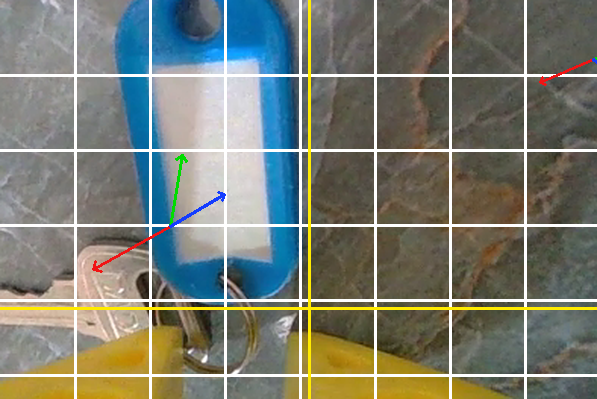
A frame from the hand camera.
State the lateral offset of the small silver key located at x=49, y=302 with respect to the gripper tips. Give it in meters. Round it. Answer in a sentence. It comes to 0.03 metres to the left.
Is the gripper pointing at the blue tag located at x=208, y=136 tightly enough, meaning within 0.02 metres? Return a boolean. False
